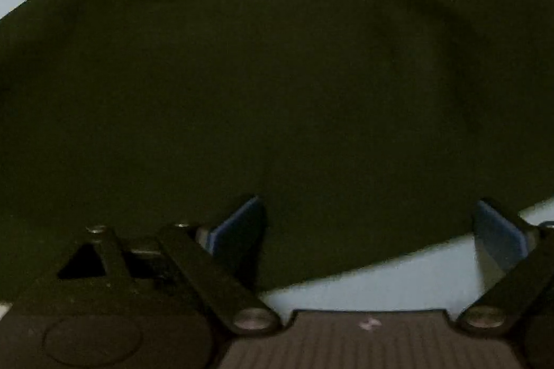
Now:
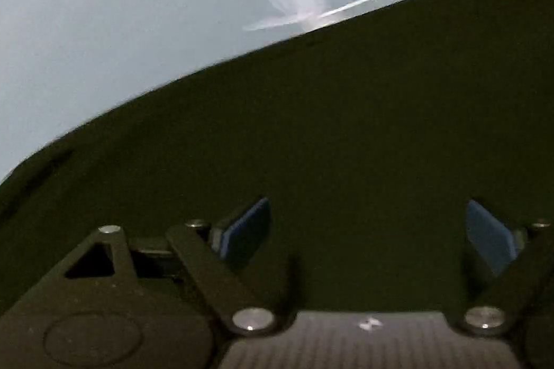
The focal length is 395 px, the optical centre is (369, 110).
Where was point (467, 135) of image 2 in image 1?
[427, 1]
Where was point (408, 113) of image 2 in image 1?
out of view
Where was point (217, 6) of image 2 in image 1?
out of view
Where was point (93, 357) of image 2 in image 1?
on the gripper
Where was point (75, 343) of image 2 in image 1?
on the gripper
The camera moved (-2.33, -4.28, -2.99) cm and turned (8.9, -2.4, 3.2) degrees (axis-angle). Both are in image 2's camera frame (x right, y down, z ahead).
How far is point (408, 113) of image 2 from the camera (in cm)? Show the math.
Match in image 1: out of view, so can't triangulate
Depth by eye ≈ 24.1 cm
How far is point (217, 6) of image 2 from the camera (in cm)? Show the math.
Match in image 1: out of view, so can't triangulate
Depth by eye ≈ 29.8 cm
